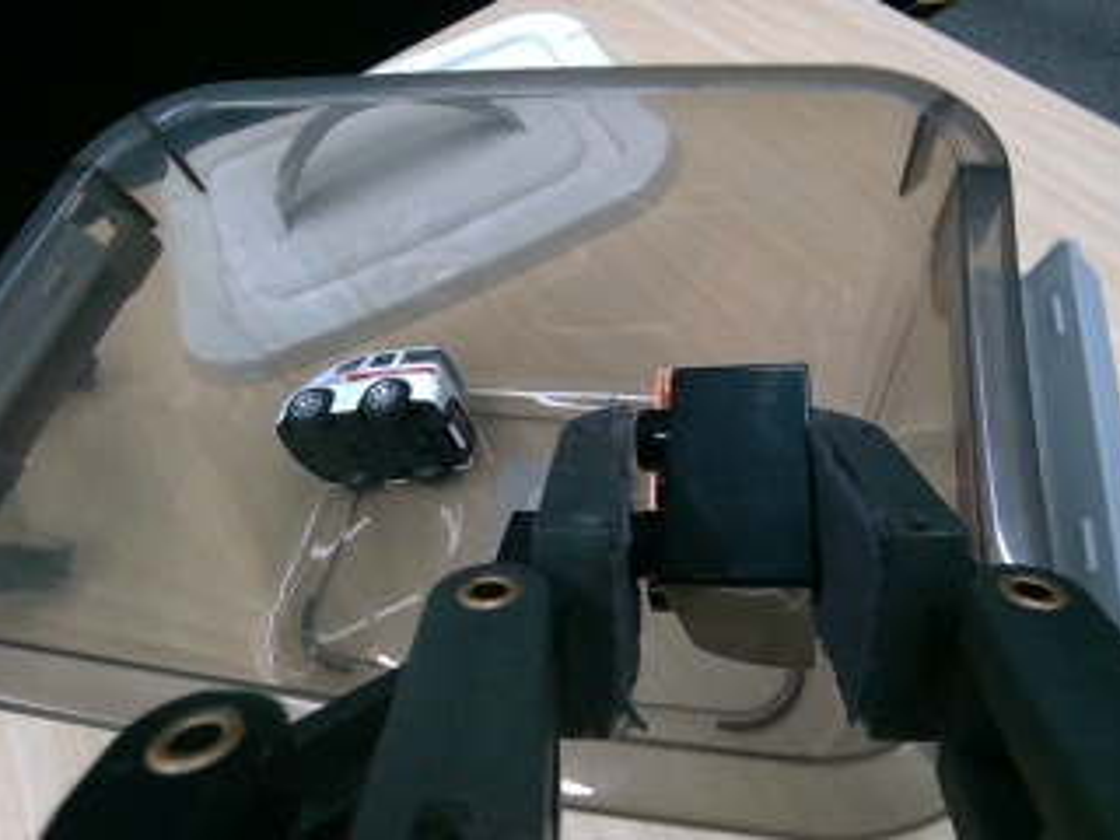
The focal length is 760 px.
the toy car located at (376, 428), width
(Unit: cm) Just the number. 6.1
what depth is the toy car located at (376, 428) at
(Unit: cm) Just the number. 25.6
